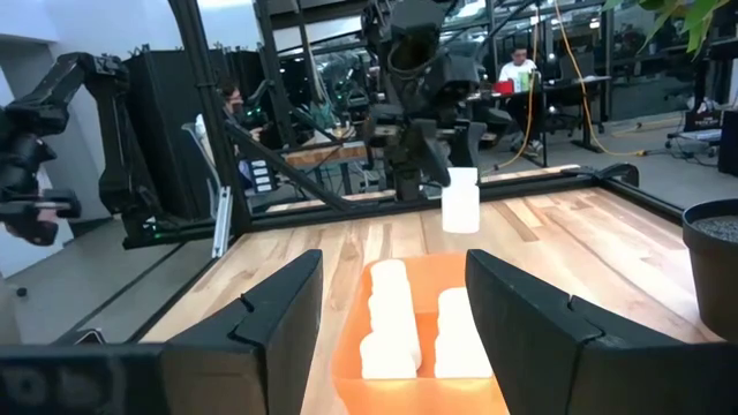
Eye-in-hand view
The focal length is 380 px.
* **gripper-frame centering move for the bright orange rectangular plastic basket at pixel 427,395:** right 29 millimeters, down 146 millimeters
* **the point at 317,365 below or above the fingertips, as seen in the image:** below
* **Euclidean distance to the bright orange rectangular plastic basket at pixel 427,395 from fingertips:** 174 millimeters
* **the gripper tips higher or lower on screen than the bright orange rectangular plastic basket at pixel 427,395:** higher
